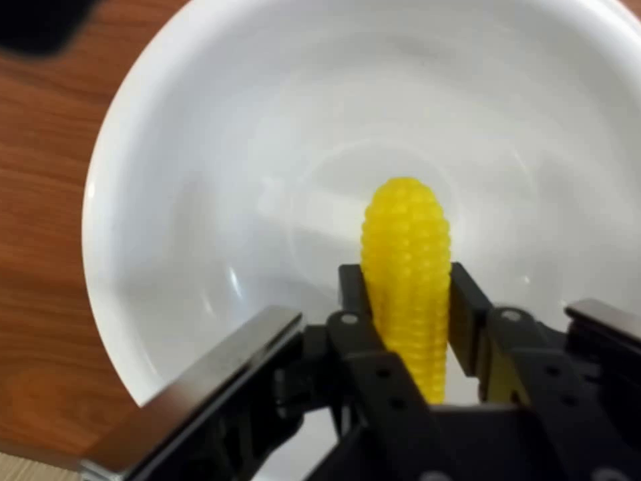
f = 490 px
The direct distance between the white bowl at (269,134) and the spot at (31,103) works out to 0.114 metres.
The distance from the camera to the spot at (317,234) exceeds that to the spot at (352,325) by 0.110 metres.
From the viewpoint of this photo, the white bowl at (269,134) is 0.220 metres away.
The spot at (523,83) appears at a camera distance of 0.193 metres.
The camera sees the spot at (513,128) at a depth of 0.209 metres.
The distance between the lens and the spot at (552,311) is 0.221 metres.
